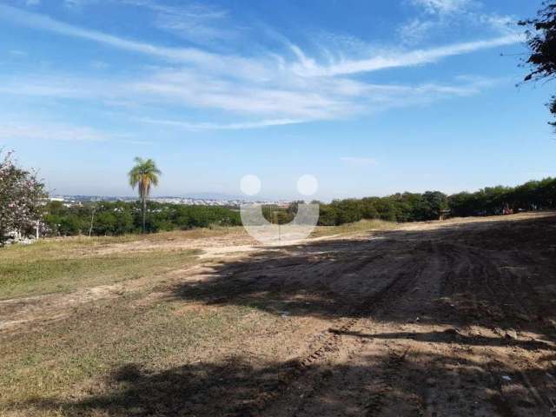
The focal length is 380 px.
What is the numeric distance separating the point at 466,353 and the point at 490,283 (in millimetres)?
4217

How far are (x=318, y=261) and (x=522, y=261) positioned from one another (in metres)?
5.77

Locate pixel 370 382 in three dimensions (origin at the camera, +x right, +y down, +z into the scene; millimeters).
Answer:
(995, 1874, 4094)

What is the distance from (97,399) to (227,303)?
3896mm

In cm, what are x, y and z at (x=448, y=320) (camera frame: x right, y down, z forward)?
(272, 178, 606)

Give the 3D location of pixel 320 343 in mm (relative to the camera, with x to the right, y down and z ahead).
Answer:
(587, 1882, 5301)

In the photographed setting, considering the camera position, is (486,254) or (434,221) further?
(434,221)

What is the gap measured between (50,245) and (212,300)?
18.0m

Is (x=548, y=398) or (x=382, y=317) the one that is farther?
(x=382, y=317)

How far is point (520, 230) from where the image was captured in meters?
16.8

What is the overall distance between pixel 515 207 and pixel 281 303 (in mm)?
37043

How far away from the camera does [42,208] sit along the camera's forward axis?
12266 millimetres

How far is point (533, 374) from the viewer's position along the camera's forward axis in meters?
4.19

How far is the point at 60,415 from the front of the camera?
11.8ft

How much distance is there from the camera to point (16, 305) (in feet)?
26.4

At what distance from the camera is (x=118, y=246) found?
20.4 m

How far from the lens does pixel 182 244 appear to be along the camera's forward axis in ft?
64.5

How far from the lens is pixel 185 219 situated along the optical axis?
151 ft

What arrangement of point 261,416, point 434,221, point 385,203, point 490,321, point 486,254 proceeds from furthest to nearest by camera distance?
point 385,203, point 434,221, point 486,254, point 490,321, point 261,416

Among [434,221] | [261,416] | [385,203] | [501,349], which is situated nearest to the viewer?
[261,416]

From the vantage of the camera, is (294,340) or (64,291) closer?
(294,340)

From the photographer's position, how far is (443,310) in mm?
6582

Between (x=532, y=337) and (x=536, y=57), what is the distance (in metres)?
8.55
